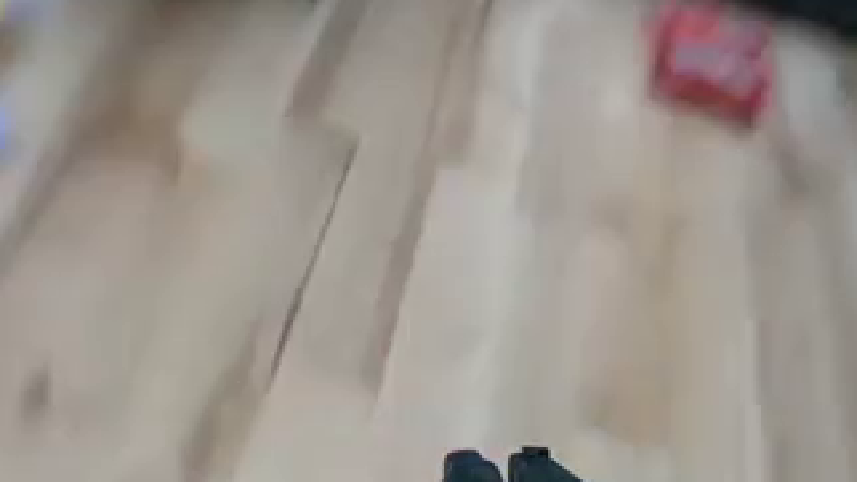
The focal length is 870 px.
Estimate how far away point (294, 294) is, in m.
0.388
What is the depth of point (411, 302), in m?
0.400
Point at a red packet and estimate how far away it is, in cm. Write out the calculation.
Position in the image: (714, 41)
Edges: (655, 34), (769, 79)
Size in the image = √((769 − 655)² + (79 − 34)²) = 123 px
True size ≈ 8.2 cm
Distance from the camera = focal length × true size ÷ size in the image = 870 × 8.2 ÷ 123 = 58.0 cm
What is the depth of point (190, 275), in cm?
38.1
